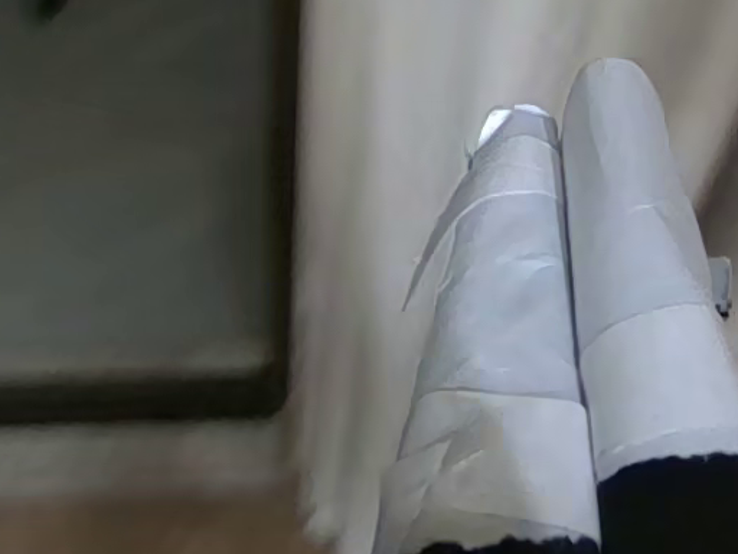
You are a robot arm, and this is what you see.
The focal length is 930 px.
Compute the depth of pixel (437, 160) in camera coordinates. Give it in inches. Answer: The camera is 24.2 in from pixel (437, 160).
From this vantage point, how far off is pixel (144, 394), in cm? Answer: It's roughly 140.6 cm from the lens.
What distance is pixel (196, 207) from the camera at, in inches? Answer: I'd say 64.4 in.
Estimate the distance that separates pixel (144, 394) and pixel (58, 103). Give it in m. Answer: Estimated: 0.641 m.
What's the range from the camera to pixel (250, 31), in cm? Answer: Somewhere near 188.5 cm.
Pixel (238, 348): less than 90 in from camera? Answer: Yes
